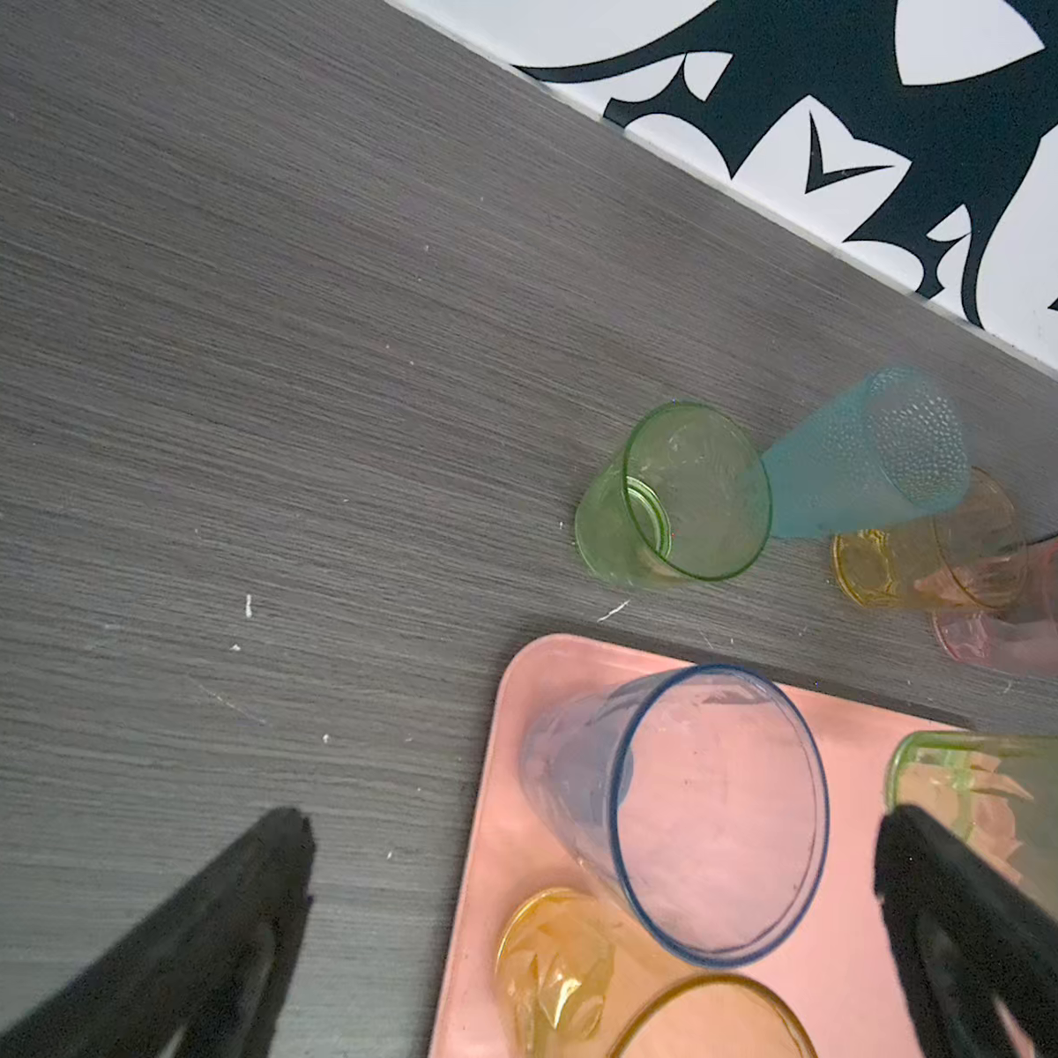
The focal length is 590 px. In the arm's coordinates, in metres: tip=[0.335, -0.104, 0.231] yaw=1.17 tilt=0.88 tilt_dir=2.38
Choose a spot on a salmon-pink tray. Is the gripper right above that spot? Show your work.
Salmon-pink tray: at (829, 972)
Where the gripper would land: (403, 767)
Error right in the picture ≈ 0.250 m
Error up in the picture ≈ -0.109 m
Picture right, in the arm's axes = (cos(yaw), sin(yaw)) = (cos(1.17), sin(1.17)) = (0.390, 0.921)
Picture up, in the arm's axes = (-sin(yaw), cos(yaw)) = (-0.921, 0.390)
Move = error right · picture right + error up · picture up = 0.250 · (0.390, 0.921) + (-0.109) · (-0.921, 0.390) = (0.198, 0.188) m
Target = tip + move = (0.335, -0.104) + (0.198, 0.188) = (0.533, 0.084) m
Length of the move = √(0.198² + 0.188²) = 0.273 m
Lined up (within 0.02 m)? 0.273 ≥ 0.02, so no
